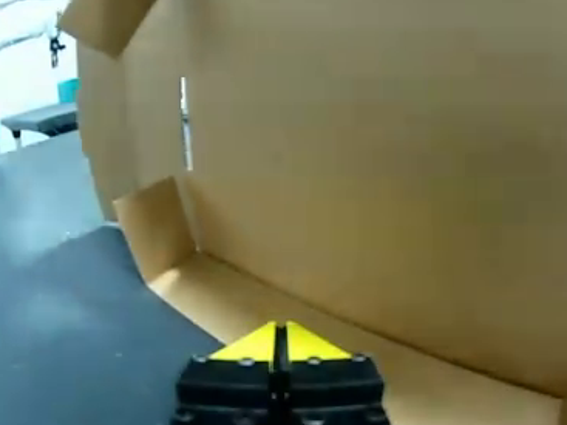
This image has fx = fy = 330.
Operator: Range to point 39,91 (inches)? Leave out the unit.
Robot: 76.7
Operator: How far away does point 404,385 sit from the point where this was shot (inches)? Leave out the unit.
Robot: 3.8
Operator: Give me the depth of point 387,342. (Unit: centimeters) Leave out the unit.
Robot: 11.6
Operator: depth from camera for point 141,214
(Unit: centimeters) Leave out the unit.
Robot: 14.3
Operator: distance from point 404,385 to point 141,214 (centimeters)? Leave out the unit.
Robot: 13.3
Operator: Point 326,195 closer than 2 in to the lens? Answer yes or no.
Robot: no
